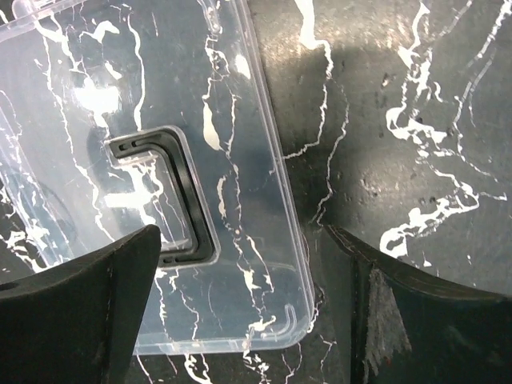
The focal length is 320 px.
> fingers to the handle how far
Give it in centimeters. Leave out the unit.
6.5
